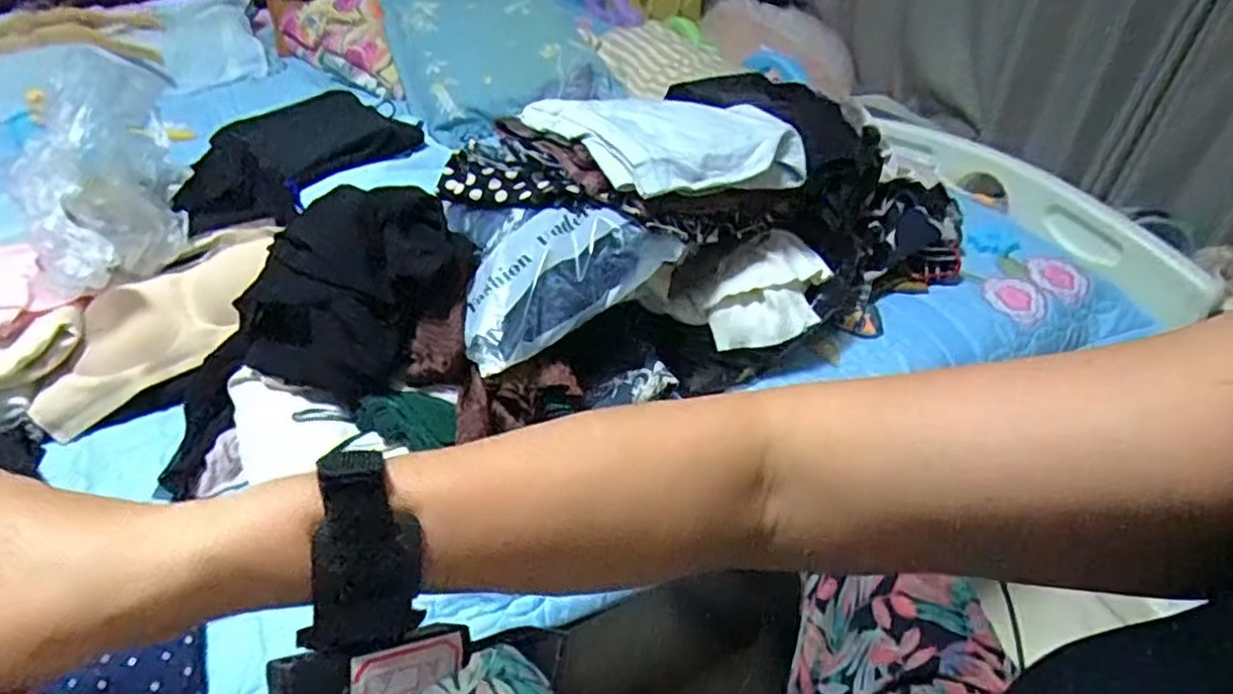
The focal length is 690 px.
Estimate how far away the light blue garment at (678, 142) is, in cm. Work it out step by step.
Edges: (528, 126), (783, 121)
Physical size ≈ 28.5 cm
Apparent size = √((783 − 528)² + (126 − 121)²) = 255 px
Distance = focal length × physical size / apparent size = 690 × 28.5 / 255 = 77.1 cm
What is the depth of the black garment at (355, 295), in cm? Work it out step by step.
Edges: (431, 193), (278, 379)
Physical size ≈ 25.0 cm
Apparent size = √((431 − 278)² + (379 − 193)²) = 241 px
Distance = focal length × physical size / apparent size = 690 × 25.0 / 241 = 71.6 cm
